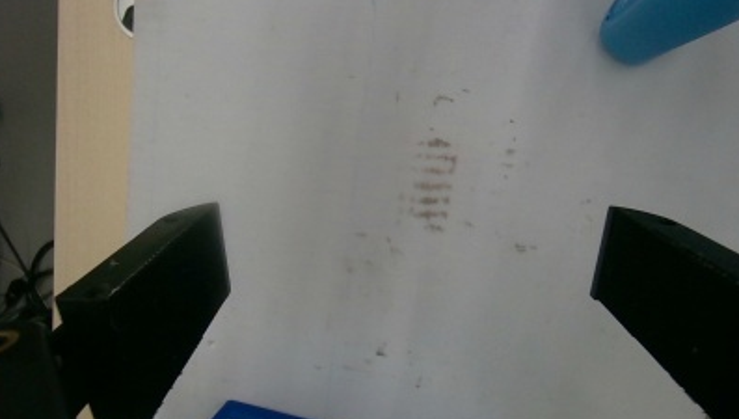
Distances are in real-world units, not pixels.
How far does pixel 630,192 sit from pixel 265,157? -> roughly 284 mm
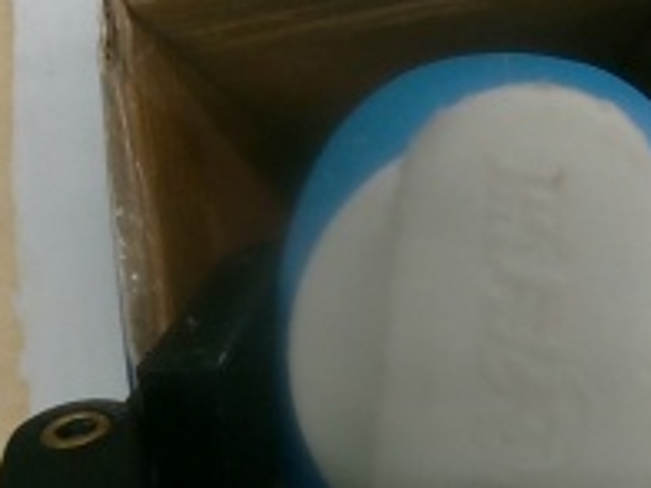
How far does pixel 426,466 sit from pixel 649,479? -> roughly 21 mm
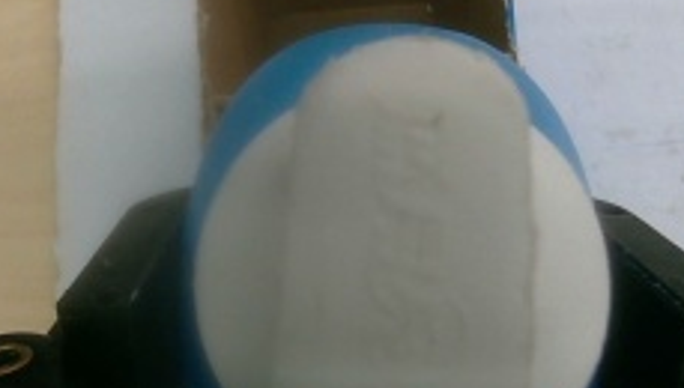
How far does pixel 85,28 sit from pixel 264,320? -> roughly 380 mm
